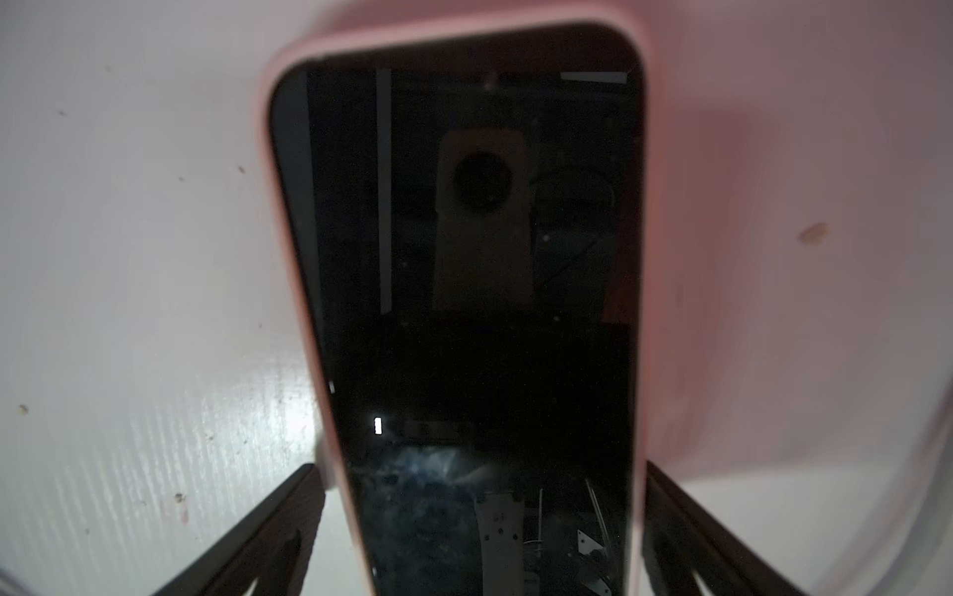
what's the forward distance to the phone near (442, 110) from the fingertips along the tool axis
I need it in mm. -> 13 mm.
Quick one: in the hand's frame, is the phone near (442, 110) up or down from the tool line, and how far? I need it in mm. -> 88 mm up.
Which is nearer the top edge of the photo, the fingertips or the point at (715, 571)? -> The fingertips.
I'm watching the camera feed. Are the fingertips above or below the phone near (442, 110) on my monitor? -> Below.
